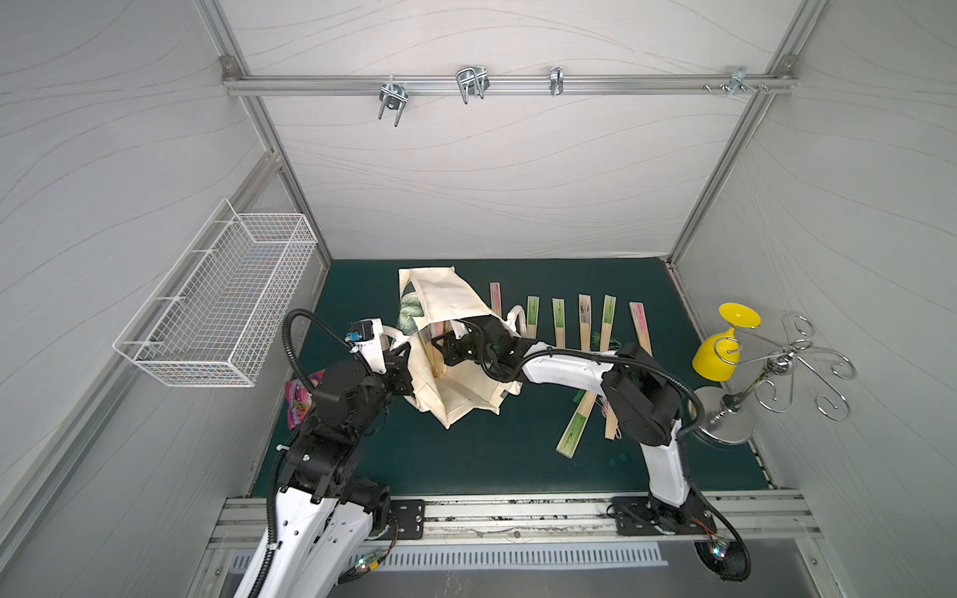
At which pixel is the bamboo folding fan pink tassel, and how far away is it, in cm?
(583, 301), 112.5 cm
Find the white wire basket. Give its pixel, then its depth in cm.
(221, 317), 70.0 cm
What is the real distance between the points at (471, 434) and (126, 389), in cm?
62.6
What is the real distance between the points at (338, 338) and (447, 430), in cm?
27.3
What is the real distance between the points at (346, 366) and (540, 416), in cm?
54.3
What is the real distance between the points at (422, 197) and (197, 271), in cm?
58.4
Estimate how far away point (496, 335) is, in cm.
71.0
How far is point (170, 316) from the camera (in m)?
0.612
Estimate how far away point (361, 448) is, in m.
0.517
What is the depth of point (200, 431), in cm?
71.0
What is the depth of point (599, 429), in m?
0.880
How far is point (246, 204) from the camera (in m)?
0.811
